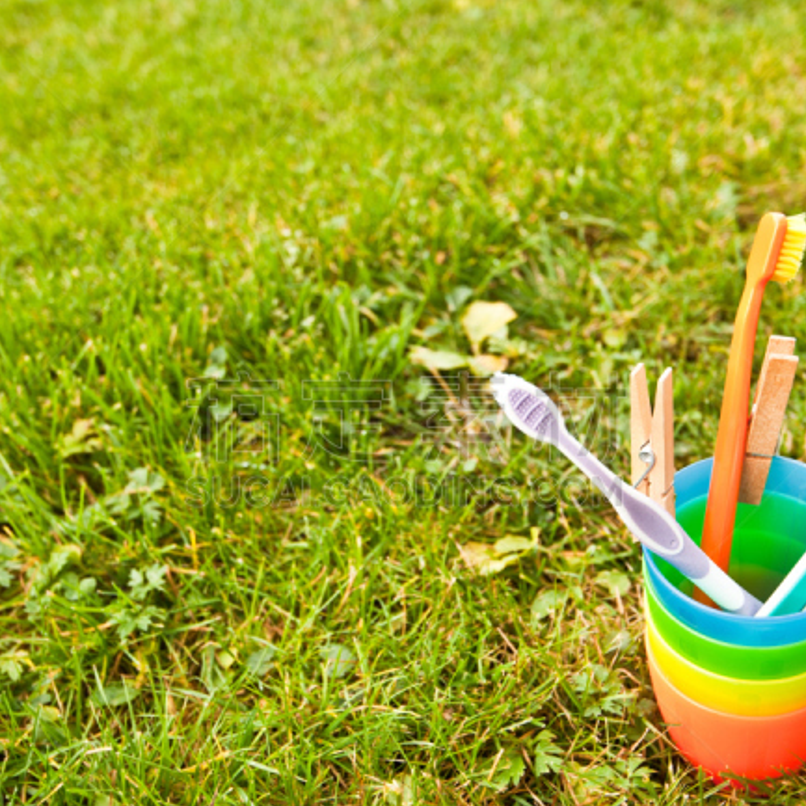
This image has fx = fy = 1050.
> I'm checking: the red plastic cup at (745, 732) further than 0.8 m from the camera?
nope
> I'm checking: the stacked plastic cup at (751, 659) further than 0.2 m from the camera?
yep
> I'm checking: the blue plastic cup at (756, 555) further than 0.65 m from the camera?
nope
